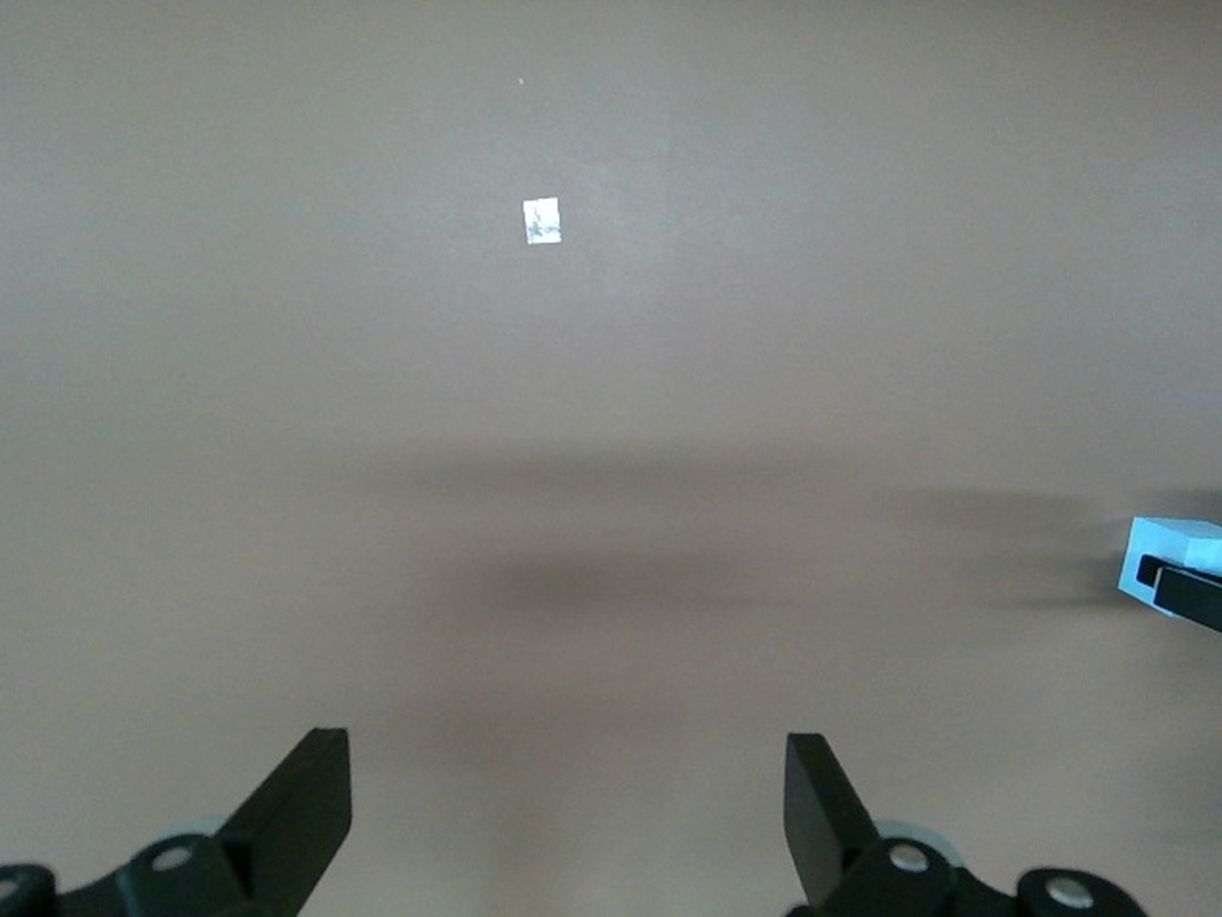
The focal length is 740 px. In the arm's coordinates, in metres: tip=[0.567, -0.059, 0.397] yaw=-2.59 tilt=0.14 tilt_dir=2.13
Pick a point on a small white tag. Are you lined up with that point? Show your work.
Small white tag: pixel (545, 222)
Spot straight below the gripper: (601, 426)
Offset right in the image: about -0.036 m
Offset up in the image: about 0.147 m
Image right, in the arm's axes = (cos(yaw), sin(yaw)) = (cos(-2.59), sin(-2.59)) = (-0.852, -0.524)
Image up, in the arm's axes = (-sin(yaw), cos(yaw)) = (0.524, -0.852)
Move = offset right * image right + offset up * image up = -0.036 * (-0.852, -0.524) + 0.147 * (0.524, -0.852) = (0.108, -0.106) m
New position = tip + move = (0.567, -0.059) + (0.108, -0.106) = (0.675, -0.165) m
Distance to move = sqrt(0.108^2 + (-0.106)^2) = 0.151 m
Lined up (within 0.02 m)? 0.151 >= 0.02, so no
